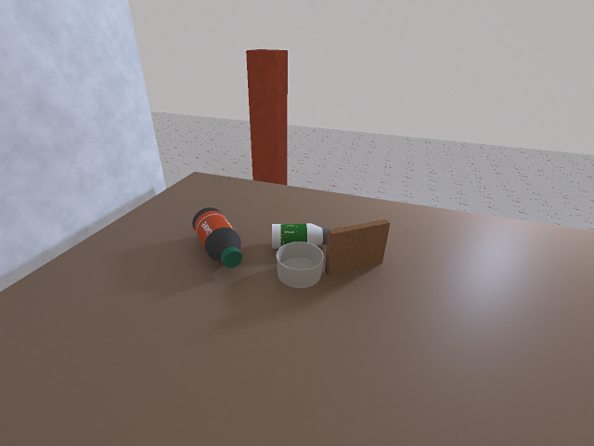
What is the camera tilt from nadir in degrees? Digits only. 59
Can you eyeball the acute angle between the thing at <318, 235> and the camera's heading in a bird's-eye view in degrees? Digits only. 86
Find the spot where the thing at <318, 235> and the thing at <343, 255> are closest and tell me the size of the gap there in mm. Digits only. 49
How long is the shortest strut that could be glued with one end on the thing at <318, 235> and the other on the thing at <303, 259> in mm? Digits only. 18
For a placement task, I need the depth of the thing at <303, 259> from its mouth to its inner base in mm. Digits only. 29
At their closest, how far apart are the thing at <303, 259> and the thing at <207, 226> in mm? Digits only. 53
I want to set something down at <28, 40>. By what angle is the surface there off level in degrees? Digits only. 90
